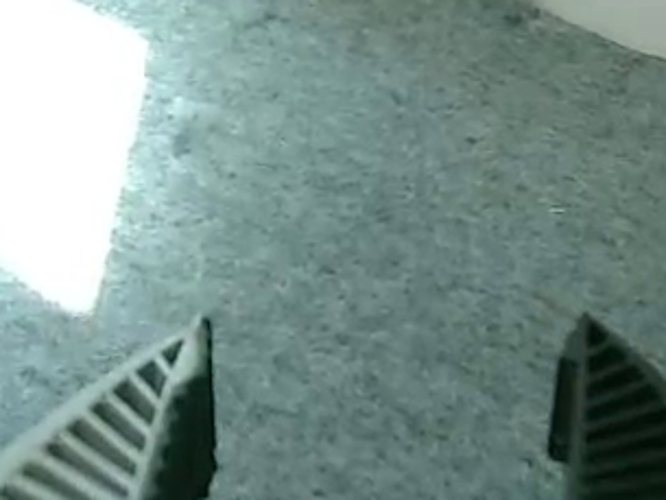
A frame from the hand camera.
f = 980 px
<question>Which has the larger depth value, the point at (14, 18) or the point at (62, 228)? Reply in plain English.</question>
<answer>The more distant is the point at (14, 18).</answer>
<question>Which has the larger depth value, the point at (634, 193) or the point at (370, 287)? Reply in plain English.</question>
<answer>The more distant is the point at (634, 193).</answer>
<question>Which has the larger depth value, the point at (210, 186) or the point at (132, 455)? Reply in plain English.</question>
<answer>The more distant is the point at (210, 186).</answer>
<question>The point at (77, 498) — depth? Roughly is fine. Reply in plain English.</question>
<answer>I'd say 9 cm.</answer>
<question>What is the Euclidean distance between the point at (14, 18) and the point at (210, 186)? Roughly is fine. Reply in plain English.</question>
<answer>Best guess: 11 cm.</answer>
